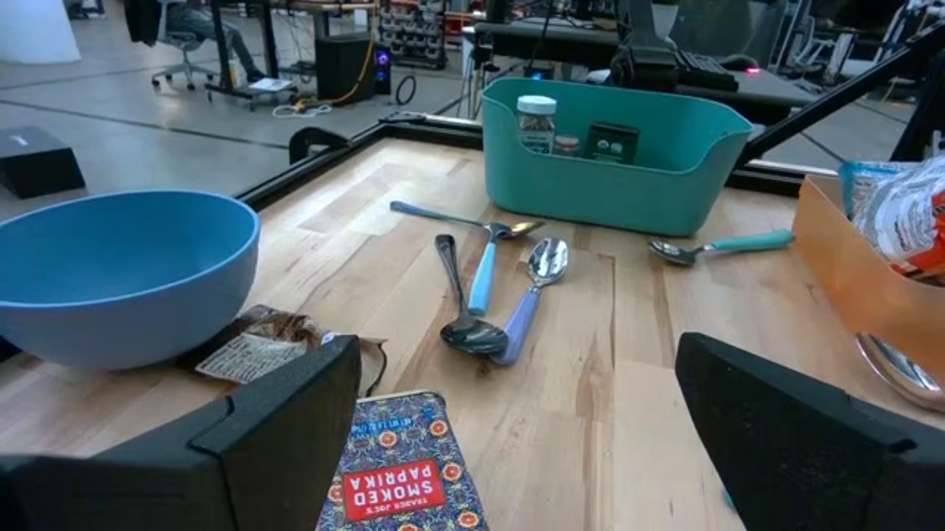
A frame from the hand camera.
Prompt: Reading the photo right to left like a line of Arabic text, do you come to the container at column 654, row 196 before or after the photo's centre?
[A] before
[B] after
Response: [A]

Prompt: If you stood in front of the camera, facing it, which way, right or left, would you turn your head to look straight at the container at column 654, row 196?
[A] right
[B] left
Response: [B]

